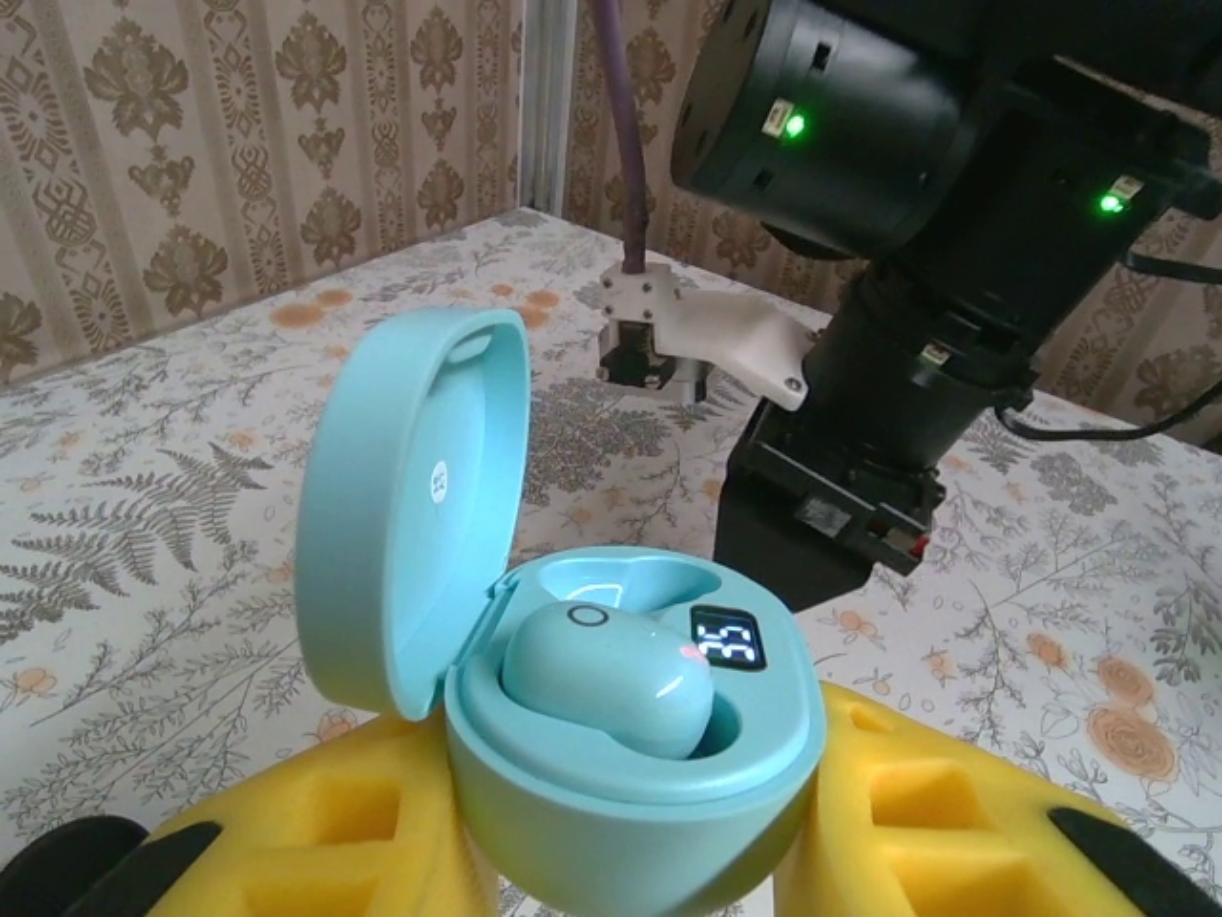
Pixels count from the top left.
<question>how far apart the charging case @ (640, 812) and the seated earbud @ (602, 679)</question>
<answer>about 0.012 meters</answer>
<question>Length of the seated earbud @ (602, 679) (longest side)?</question>
<answer>about 0.020 meters</answer>
<question>Distance of the seated earbud @ (602, 679) from the lens?</question>
<answer>about 0.068 meters</answer>
